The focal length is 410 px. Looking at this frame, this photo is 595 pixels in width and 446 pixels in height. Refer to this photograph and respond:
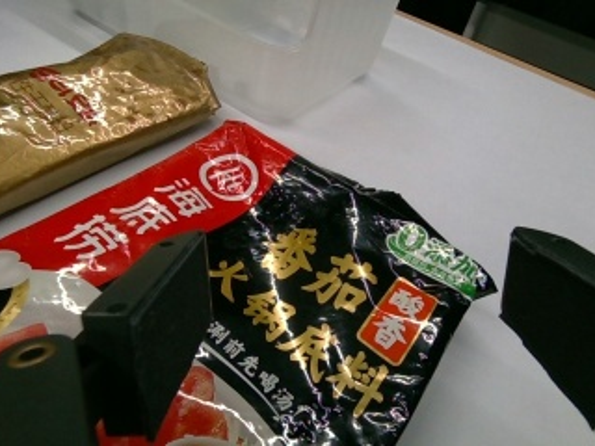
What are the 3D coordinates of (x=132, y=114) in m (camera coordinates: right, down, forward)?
(-0.084, -0.056, 0.211)

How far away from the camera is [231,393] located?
0.404ft

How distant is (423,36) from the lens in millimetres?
399

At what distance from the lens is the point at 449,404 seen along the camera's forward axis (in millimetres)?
158

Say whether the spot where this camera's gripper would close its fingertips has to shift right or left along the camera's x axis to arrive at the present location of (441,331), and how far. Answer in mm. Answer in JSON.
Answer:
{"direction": "right", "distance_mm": 37}

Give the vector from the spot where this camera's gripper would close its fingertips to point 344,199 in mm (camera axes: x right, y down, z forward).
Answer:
(5, -17, 63)

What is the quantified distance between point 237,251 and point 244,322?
0.031 m

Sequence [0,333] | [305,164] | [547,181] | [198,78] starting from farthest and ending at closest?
[547,181], [198,78], [305,164], [0,333]

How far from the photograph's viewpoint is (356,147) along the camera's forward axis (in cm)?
25.9

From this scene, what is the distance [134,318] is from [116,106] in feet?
0.584

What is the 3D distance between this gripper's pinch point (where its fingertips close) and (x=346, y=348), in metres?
0.045

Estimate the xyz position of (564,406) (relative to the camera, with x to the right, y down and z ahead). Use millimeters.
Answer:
(113, 77, 163)

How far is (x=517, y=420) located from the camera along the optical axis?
156 mm

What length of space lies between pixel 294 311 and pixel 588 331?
9.5 centimetres

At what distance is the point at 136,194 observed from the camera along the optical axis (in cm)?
16.3

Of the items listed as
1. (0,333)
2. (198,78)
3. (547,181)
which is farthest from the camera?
(547,181)

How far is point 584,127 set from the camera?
1.072 ft

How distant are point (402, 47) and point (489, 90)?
0.090 m

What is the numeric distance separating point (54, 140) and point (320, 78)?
0.497 ft

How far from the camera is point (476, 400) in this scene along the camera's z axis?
0.525 feet

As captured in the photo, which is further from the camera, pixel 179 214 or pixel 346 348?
pixel 179 214

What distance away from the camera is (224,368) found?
12.9cm

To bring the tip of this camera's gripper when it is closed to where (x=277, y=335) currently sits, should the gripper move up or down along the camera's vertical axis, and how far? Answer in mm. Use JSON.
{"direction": "down", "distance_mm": 32}

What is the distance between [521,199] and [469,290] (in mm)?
130

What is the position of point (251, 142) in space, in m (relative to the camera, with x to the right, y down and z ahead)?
(-0.022, -0.039, 0.197)

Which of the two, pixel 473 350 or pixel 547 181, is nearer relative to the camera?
pixel 473 350

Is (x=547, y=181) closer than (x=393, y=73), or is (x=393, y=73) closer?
(x=547, y=181)
